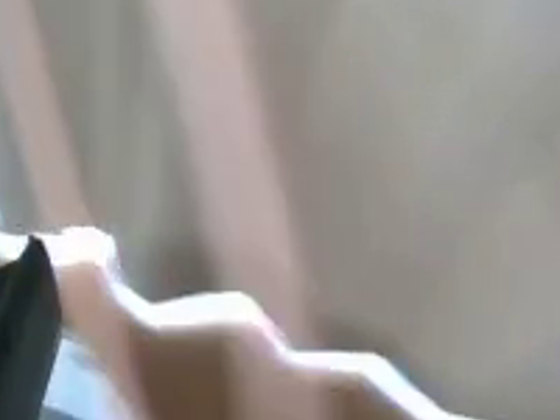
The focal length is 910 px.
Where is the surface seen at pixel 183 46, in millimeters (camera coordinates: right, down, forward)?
(-70, -119, 700)

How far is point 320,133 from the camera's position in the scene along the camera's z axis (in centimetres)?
74.0

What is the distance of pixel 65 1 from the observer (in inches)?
27.48

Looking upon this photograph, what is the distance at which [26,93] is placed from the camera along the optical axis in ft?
2.73

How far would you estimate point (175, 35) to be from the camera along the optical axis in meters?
0.69

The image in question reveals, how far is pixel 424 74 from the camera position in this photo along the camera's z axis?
0.65 meters

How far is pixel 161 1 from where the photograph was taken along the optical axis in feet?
2.18

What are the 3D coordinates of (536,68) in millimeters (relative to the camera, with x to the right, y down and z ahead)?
(167, -91, 601)

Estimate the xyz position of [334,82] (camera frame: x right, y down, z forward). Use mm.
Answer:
(42, -93, 696)

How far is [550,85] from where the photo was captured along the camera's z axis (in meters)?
0.61

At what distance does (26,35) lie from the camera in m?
0.76

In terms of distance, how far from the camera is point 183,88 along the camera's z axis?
2.455ft

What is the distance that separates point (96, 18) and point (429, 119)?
0.26 m
